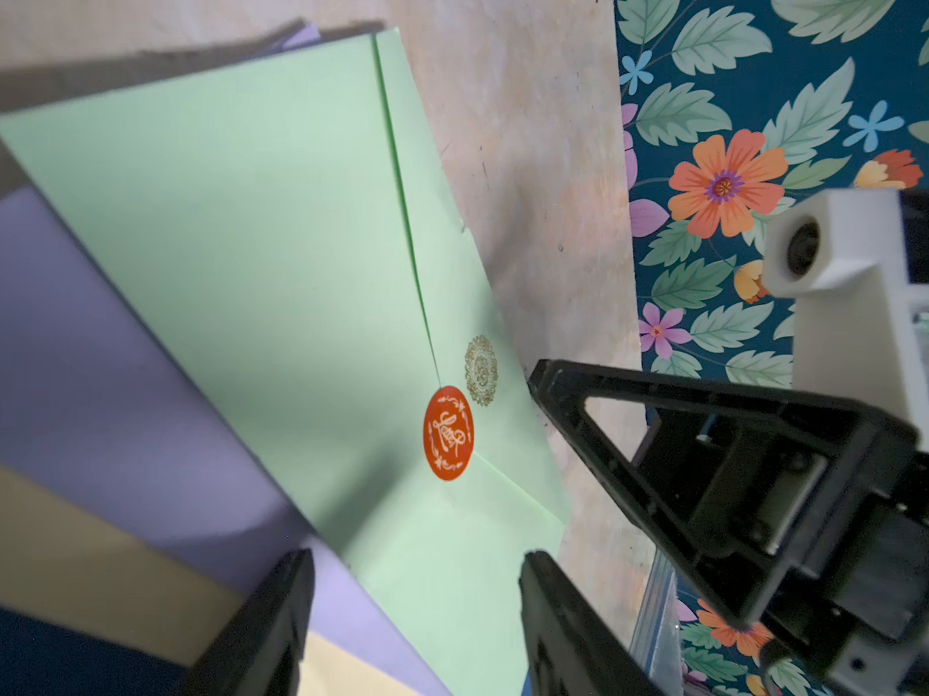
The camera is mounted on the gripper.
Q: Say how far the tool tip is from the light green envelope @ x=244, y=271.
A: My estimate: 79 millimeters.
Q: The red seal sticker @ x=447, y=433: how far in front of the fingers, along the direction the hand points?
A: About 57 millimeters, forward only.
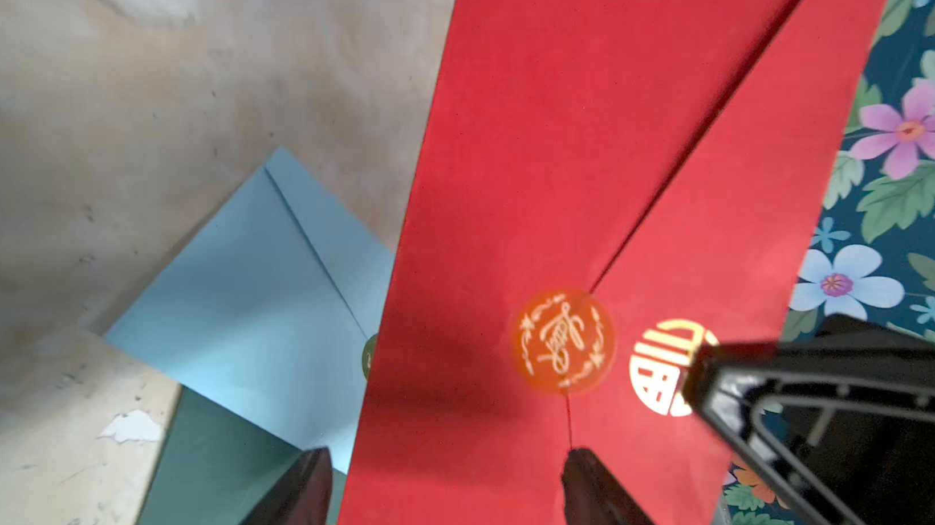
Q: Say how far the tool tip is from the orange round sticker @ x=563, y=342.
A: My estimate: 45 millimeters.
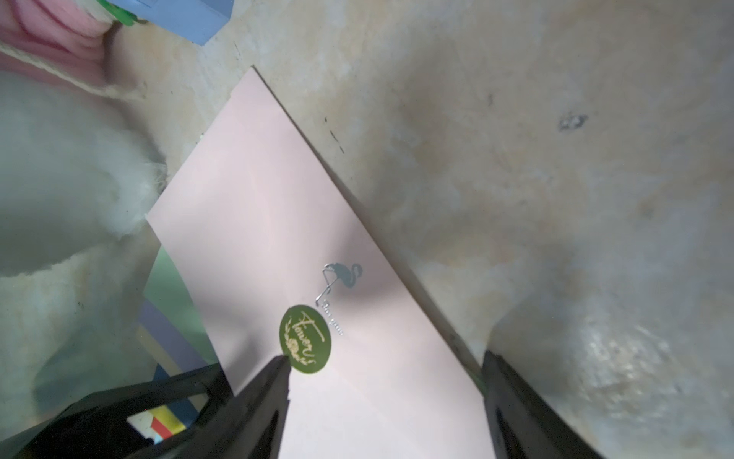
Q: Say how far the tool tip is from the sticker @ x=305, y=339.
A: My estimate: 53 millimeters.
